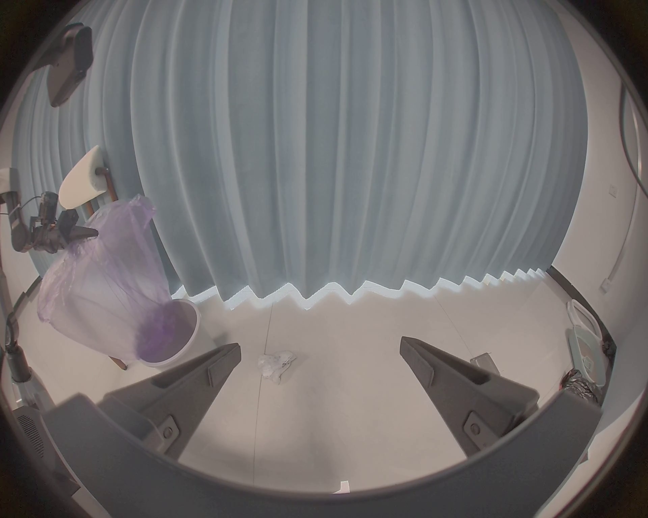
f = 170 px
please estimate depth for the spot at (193, 306) -> Around 17.1 inches
How far from the camera would you say the spot at (355, 343) is? -> Around 23.8 inches
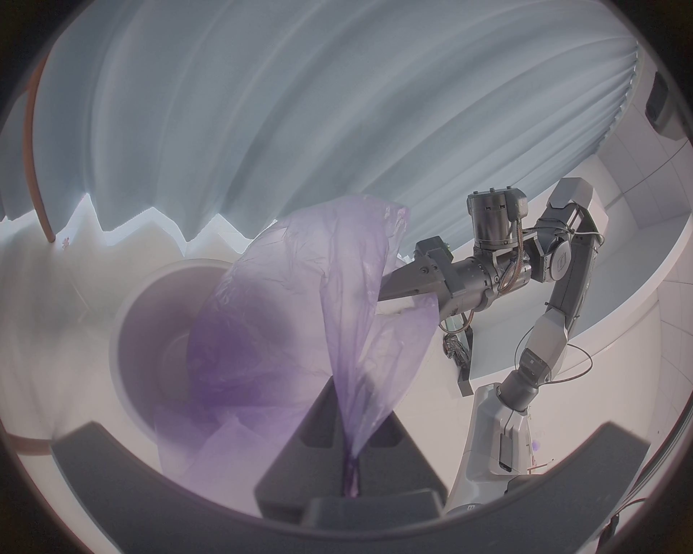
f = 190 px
please estimate depth for the spot at (467, 396) -> Around 44.2 inches
How far from the camera would you say the spot at (368, 168) is? -> Around 18.4 inches
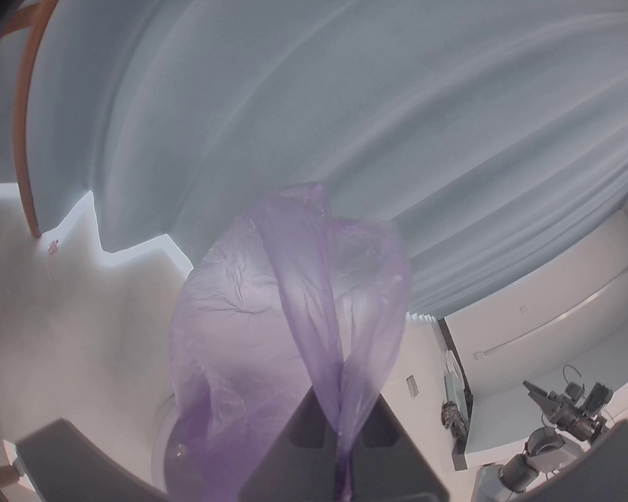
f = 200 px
please estimate depth for the spot at (437, 261) -> Around 24.6 inches
How far from the camera would you say the spot at (397, 161) is? -> Around 12.6 inches
